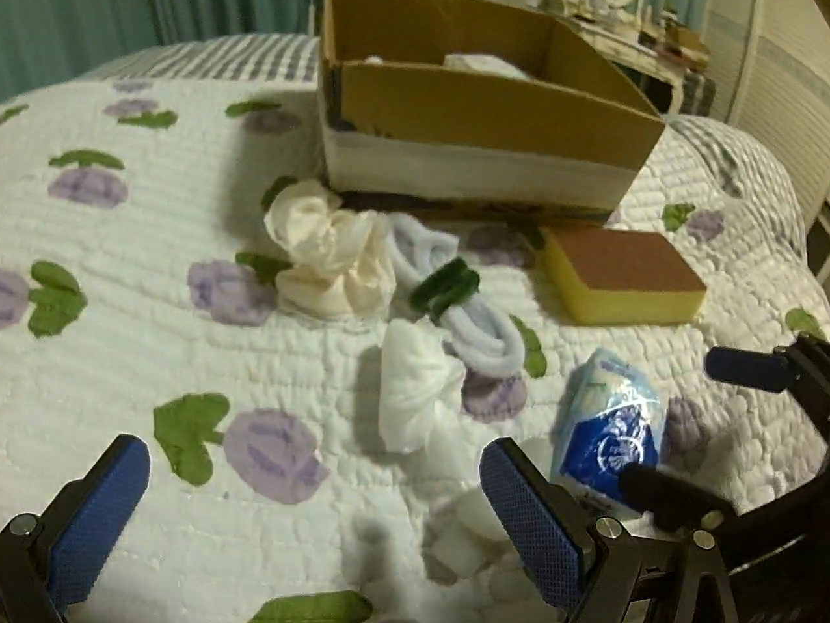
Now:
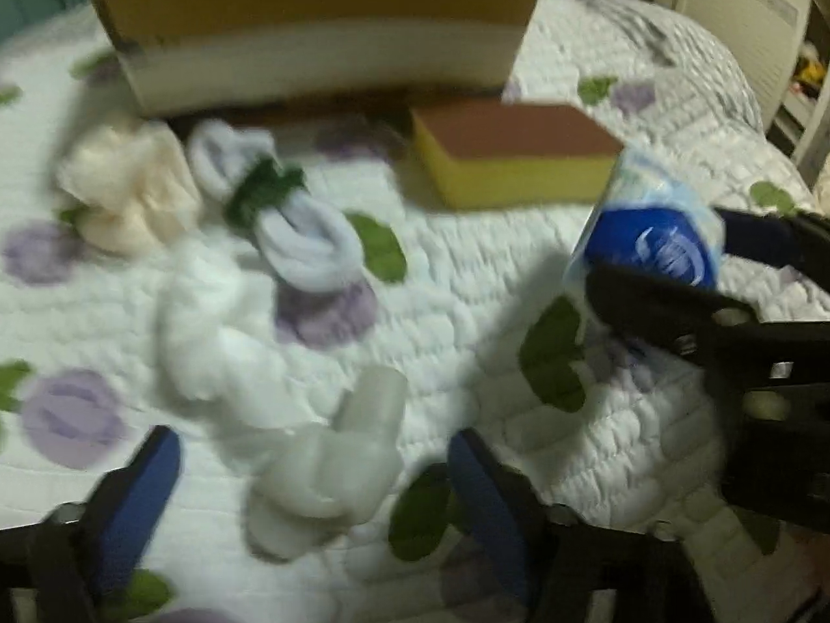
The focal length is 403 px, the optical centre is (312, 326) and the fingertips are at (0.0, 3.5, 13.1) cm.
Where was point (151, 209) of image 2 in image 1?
[352, 280]
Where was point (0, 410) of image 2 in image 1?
[204, 441]
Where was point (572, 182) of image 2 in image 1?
[660, 310]
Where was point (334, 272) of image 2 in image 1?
[505, 365]
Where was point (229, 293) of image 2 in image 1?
[442, 373]
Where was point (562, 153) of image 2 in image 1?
[661, 289]
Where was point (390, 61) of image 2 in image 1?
[539, 186]
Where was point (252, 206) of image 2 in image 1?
[443, 299]
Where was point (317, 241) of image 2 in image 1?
[492, 337]
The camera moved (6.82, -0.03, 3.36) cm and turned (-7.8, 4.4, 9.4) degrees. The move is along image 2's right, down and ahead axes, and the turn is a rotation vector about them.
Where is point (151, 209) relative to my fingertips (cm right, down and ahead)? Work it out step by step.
Same point in image 1: (352, 280)
Lens distortion: too large to triangulate
Depth: about 15.8 cm
Right of the camera: about -6.9 cm
Down from the camera: about -5.0 cm
From the fingertips = (right, down, depth) - fingertips = (-6.9, -5.0, 15.8) - (0.0, 3.5, 13.1) = (-6.9, -8.5, 2.7) cm
Between the fingers? no
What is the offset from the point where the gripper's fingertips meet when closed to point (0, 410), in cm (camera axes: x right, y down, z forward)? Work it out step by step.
Same point in image 1: (204, 441)
Lens distortion: too large to triangulate
Depth: about 11.2 cm
Right of the camera: about -11.4 cm
Down from the camera: about 3.1 cm
From the fingertips = (right, down, depth) - fingertips = (-11.4, 3.1, 11.2) - (0.0, 3.5, 13.1) = (-11.4, -0.4, -1.9) cm
Between the fingers? no
